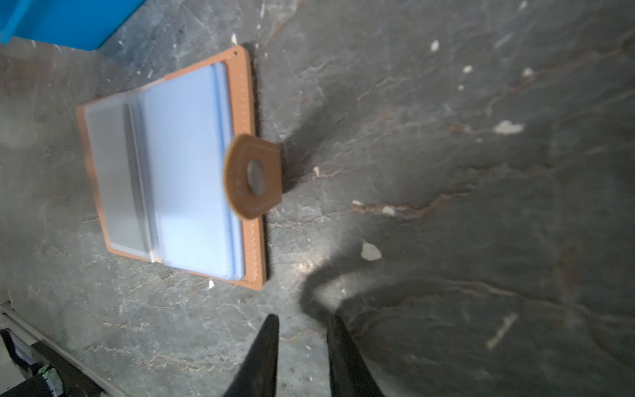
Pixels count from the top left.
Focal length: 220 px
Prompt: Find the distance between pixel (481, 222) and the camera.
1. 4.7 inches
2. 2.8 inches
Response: 2

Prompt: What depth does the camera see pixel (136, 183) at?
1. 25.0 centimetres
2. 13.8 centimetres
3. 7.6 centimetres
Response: 2

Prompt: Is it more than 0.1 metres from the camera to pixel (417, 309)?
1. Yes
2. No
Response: 2

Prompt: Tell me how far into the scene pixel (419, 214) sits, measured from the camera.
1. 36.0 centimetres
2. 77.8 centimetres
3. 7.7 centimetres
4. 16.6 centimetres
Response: 3

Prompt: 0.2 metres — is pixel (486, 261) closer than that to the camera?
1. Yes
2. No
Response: 1

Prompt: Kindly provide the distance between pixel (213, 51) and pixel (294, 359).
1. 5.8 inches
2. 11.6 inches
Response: 1

